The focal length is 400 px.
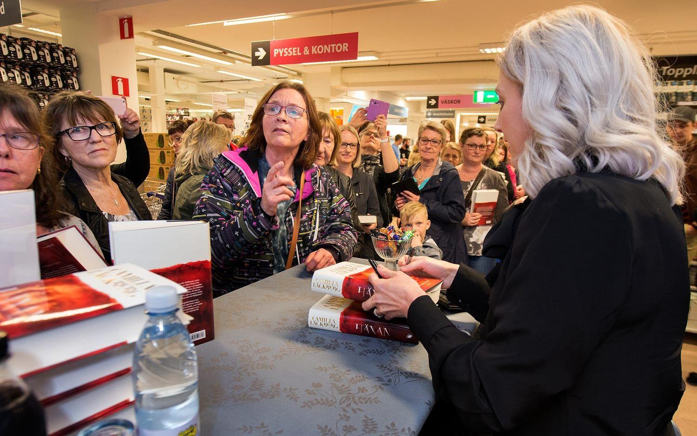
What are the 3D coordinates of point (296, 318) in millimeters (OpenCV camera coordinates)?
(-153, 298, 1178)

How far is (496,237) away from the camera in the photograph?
0.98m

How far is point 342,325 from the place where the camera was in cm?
109

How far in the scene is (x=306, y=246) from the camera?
1.86m

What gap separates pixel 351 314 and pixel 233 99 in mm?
20121

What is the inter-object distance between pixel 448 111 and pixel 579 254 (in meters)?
19.1

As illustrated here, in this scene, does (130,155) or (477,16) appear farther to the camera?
(477,16)

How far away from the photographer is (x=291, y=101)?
1848 mm

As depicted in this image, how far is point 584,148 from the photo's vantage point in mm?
845

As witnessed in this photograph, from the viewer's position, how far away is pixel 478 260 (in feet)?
11.6

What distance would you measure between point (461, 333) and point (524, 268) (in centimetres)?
24

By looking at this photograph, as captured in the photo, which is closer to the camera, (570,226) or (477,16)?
(570,226)

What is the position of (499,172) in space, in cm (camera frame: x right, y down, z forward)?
(147, -44, 388)

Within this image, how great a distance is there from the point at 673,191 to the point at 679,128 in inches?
141

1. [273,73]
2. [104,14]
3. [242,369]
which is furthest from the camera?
[273,73]

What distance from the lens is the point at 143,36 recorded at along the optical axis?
8.88 meters

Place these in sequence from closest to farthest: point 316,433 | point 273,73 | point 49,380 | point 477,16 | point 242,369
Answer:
point 49,380 < point 316,433 < point 242,369 < point 477,16 < point 273,73

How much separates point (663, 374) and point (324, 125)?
2690 mm

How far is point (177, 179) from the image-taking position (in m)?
3.01

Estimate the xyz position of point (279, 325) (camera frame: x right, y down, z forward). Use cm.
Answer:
(-20, 30, 113)

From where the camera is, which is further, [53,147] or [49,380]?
[53,147]

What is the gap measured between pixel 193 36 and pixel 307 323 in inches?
401

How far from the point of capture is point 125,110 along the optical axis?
7.59ft
